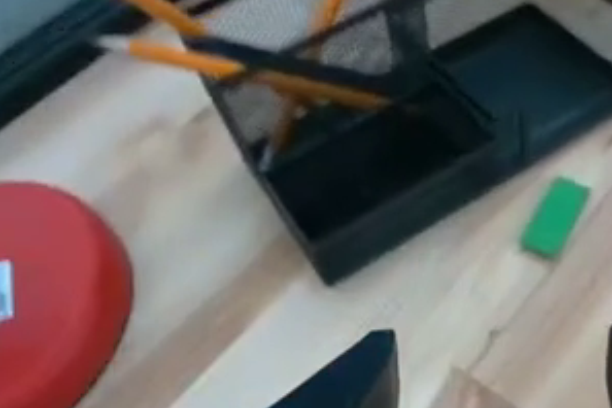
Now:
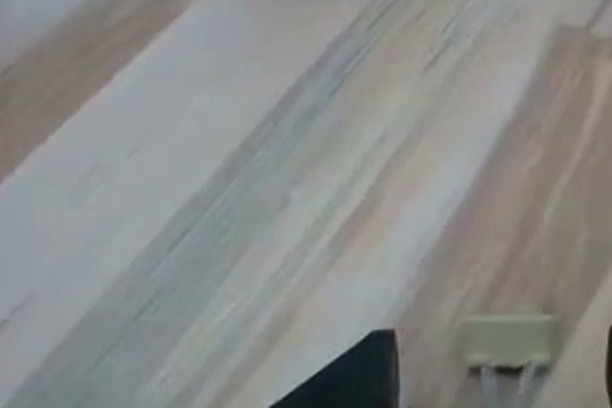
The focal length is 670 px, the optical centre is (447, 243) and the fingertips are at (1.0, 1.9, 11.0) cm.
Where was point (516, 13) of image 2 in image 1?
[434, 354]
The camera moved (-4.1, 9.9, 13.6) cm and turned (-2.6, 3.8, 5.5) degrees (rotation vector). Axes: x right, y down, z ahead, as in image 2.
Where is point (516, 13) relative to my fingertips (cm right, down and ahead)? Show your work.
In image 1: (434, 354)
Lens distortion: small
With the camera's turn undone = (434, 354) rotated by (2.6, -3.8, -5.5) degrees = (399, 326)
Shift in y = 326 - 13 = 313 px
Pixels from centre = 326 - 243 = 83 px
Depth = (focal length · move down - pixels from centre · move ahead) / shift = (670 · 9.9 - 83 · 13.6) / 313 = (6633 - 1128.8) / 313 = 5504.2 / 313 = 17.6 cm
Right of the camera = (x - centre x) · depth / focal length = (516 - 447) · 17.6 / 670 = 1.8 cm
Down from the camera = (y - centre y) · depth / focal length = (13 - 243) · 17.6 / 670 = -6.0 cm
Offset = (right, down, depth) - fingertips = (1.8, -6.0, 17.6) - (1.0, 1.9, 11.0) = (0.8, -7.9, 6.6) cm
Between the fingers? no
